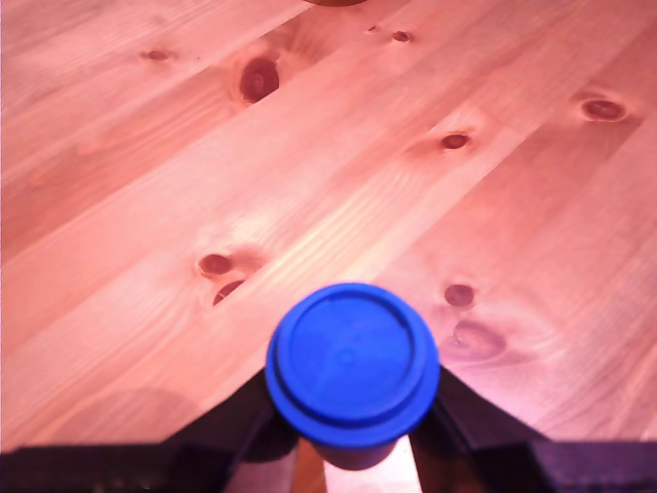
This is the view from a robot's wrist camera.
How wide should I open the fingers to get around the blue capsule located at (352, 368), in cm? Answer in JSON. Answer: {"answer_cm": 3.2}
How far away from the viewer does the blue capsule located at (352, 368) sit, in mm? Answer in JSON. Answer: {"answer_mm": 83}
